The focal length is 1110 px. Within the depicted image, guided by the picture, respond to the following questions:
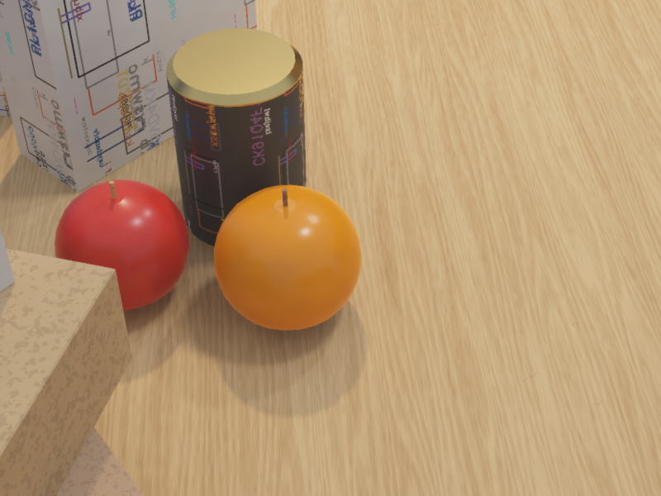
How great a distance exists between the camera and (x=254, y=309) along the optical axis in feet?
1.857

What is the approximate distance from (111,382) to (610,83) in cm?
44.5

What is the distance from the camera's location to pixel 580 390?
566 millimetres

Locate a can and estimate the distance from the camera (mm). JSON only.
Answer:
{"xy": [235, 121], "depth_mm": 580}

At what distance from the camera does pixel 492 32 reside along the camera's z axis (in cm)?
82.7

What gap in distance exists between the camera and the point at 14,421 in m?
0.407

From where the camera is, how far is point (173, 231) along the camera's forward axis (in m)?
0.585

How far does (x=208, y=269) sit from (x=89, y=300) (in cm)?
18.5

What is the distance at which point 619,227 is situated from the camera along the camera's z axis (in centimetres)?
66.0

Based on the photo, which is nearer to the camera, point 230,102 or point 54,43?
point 230,102

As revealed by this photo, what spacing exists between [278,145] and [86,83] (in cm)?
13.4

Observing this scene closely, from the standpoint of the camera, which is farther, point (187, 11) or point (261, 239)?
point (187, 11)

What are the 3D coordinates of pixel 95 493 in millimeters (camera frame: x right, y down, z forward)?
(-96, 100, 451)

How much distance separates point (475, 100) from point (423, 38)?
87 mm

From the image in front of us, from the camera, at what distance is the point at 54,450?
44.0 centimetres

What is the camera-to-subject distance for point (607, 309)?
0.610 metres

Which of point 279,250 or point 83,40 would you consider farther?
point 83,40

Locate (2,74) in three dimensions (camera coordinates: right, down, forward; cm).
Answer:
(-20.1, -10.6, 67.9)
